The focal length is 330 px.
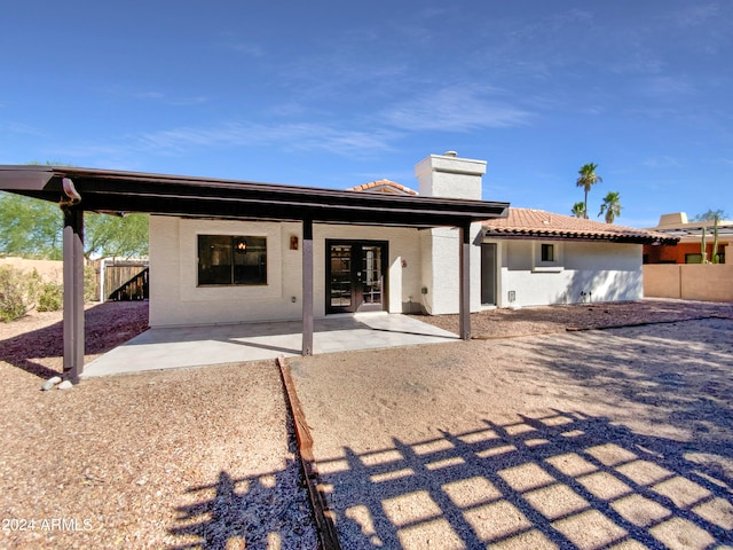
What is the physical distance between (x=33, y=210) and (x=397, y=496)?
2695 cm

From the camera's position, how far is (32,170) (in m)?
4.53

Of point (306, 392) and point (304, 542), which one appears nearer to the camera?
point (304, 542)

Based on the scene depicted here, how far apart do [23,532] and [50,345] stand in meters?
6.65

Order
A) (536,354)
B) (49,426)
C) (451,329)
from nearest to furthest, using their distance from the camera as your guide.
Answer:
(49,426), (536,354), (451,329)

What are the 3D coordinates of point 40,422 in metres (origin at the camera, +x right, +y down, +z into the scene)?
(-3.72, 1.68, 3.80)

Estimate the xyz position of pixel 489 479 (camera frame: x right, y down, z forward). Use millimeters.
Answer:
(1018, 1690, 2754)

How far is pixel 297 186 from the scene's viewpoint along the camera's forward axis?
5672 mm

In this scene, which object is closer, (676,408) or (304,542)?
(304,542)

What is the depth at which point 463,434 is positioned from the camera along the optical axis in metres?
3.50

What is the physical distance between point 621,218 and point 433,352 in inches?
1400

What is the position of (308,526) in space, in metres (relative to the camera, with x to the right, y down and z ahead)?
(-0.39, 1.70, 2.26)

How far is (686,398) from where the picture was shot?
175 inches

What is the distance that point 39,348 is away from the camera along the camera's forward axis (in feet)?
22.6

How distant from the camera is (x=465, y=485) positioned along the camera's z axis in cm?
269

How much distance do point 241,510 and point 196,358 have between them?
436cm

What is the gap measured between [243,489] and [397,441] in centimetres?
149

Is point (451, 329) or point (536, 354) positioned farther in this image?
point (451, 329)

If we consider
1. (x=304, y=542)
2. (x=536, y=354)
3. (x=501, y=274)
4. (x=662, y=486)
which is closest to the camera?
(x=304, y=542)

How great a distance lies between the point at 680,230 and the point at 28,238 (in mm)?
42607

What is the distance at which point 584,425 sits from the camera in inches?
146

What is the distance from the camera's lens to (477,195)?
11734 mm

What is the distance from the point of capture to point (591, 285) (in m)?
14.0
